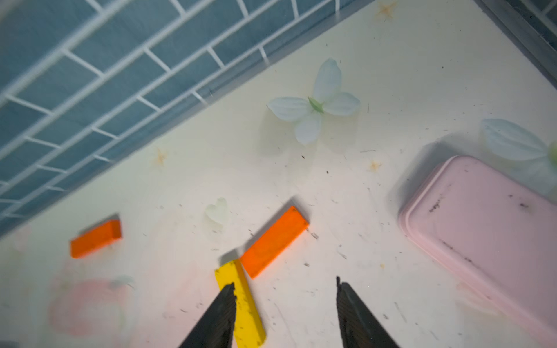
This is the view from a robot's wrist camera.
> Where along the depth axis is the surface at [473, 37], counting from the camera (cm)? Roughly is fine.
22
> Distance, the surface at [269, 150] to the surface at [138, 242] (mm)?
246
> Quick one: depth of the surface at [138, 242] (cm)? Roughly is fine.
31
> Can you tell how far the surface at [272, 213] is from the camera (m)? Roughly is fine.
0.25
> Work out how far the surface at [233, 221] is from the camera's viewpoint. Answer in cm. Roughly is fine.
26
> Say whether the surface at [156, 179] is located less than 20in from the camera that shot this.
yes
